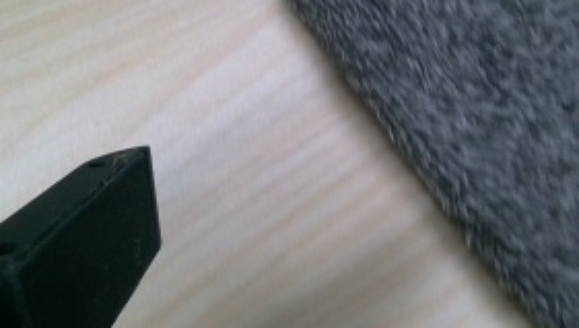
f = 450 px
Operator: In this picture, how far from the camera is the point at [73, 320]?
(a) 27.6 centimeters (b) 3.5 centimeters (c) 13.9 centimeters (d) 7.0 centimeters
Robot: d
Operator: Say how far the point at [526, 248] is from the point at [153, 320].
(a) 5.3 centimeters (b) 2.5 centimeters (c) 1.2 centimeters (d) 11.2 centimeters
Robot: d
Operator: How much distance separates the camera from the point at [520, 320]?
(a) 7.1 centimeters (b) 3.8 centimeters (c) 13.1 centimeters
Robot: c
